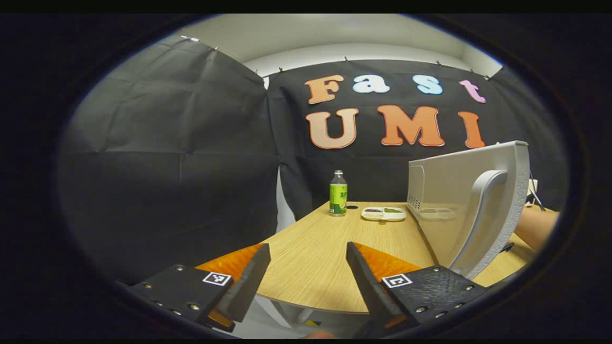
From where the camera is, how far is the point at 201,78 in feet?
2.217

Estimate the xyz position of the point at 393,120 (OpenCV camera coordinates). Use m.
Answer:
(0.507, -0.344, 0.862)

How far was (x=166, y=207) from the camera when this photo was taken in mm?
478

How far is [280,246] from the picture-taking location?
1.142 feet

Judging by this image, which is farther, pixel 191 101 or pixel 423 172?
pixel 191 101

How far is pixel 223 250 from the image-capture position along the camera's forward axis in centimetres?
68.2

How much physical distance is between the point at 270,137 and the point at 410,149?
93.7 centimetres

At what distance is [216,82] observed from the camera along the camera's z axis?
0.788m

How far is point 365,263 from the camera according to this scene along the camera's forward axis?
0.313 feet

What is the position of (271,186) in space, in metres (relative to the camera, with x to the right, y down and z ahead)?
(-0.232, 0.109, 1.126)

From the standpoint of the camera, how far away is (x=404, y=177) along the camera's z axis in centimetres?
83.6

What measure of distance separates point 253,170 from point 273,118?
1.747ft

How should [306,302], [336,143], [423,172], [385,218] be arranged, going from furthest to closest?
[336,143]
[385,218]
[423,172]
[306,302]

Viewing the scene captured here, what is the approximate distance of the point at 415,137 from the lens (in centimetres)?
79.4

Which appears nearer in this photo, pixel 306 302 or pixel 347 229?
pixel 306 302

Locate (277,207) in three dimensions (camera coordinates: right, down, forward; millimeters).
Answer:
(-202, 283, 1170)

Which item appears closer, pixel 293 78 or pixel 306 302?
pixel 306 302

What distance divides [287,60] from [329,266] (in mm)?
2013

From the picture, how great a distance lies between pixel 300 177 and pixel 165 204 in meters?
0.870

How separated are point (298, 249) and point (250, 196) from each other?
66.3 cm

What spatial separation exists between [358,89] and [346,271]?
1170mm

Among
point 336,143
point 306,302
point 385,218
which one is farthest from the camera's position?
point 336,143

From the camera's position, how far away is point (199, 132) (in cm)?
65.5
